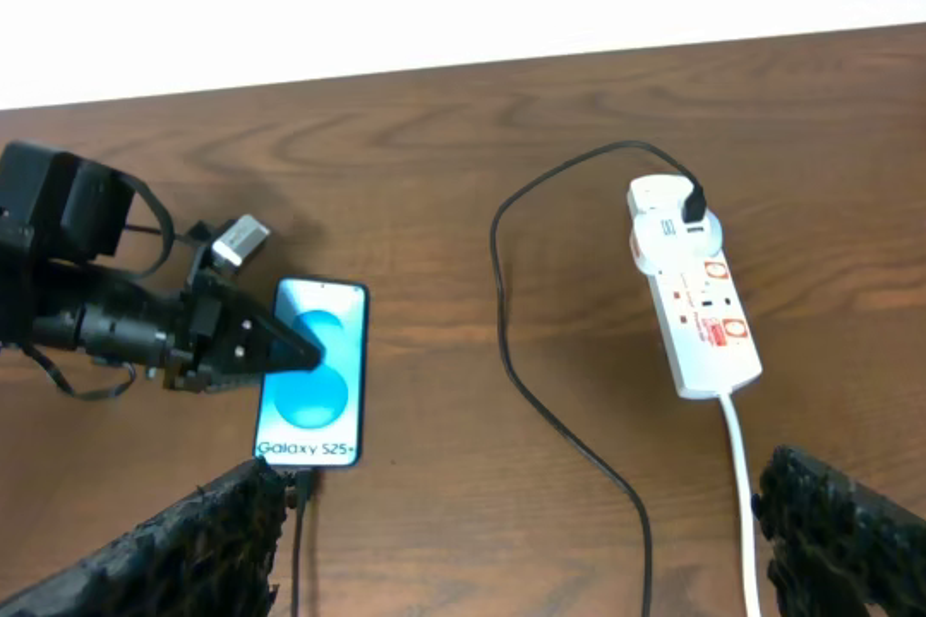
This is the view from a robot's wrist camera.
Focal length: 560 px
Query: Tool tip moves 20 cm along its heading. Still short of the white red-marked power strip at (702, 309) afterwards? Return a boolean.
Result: True
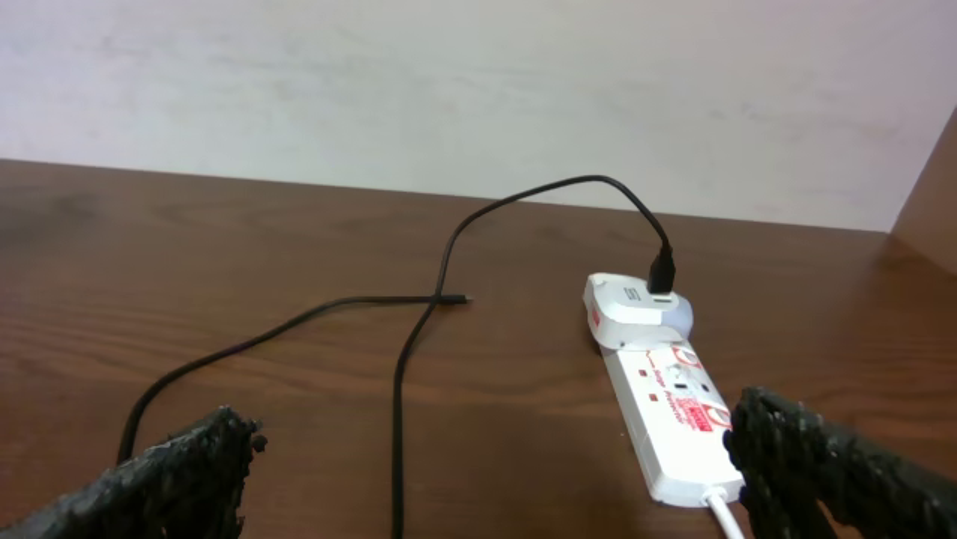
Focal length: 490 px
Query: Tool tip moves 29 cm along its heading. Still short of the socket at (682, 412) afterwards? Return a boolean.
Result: False
